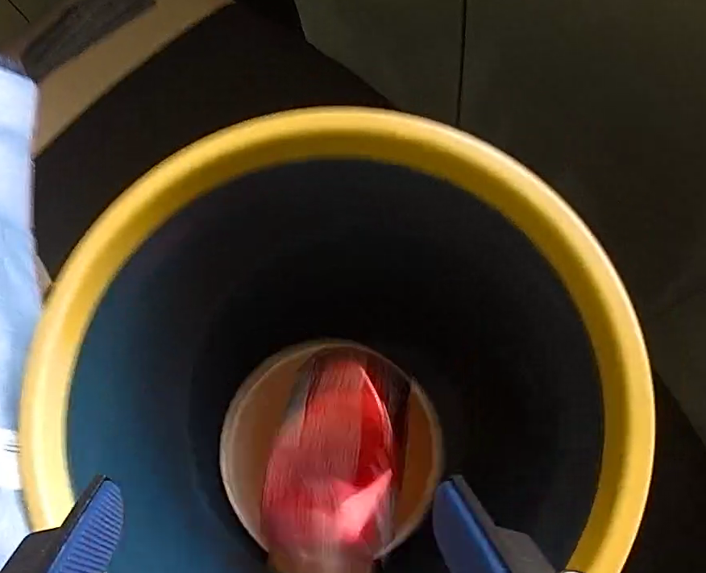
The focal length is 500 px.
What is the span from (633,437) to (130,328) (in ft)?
0.649

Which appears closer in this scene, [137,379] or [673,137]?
[137,379]

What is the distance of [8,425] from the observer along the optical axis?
0.161 metres

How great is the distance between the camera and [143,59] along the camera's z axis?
3.575 ft

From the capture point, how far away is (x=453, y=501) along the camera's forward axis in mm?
97

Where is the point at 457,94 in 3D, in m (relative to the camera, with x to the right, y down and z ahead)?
(0.160, -0.285, 0.689)

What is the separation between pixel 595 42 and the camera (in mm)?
398

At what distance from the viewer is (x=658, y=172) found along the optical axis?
1.454 feet

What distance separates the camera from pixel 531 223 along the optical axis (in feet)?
0.544

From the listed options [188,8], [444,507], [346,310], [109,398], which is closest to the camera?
[444,507]

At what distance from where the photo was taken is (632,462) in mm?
132

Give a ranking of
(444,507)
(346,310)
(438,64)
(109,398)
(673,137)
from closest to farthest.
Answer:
(444,507)
(109,398)
(346,310)
(673,137)
(438,64)

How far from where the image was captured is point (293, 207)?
0.209 metres

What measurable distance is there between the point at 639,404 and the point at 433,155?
108 mm

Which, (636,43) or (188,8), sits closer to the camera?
(636,43)

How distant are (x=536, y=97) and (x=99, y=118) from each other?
97.8 centimetres

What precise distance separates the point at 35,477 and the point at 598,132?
58.1 centimetres

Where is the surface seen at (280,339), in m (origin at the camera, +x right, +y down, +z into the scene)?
(-0.040, 0.029, 0.270)

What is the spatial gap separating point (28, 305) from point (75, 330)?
0.242ft

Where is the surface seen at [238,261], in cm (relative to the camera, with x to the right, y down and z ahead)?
(-5.3, -1.2, 22.5)

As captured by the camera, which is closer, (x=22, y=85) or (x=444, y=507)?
(x=444, y=507)

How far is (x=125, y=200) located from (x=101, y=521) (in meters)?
0.128

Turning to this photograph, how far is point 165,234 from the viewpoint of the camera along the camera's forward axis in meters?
0.192
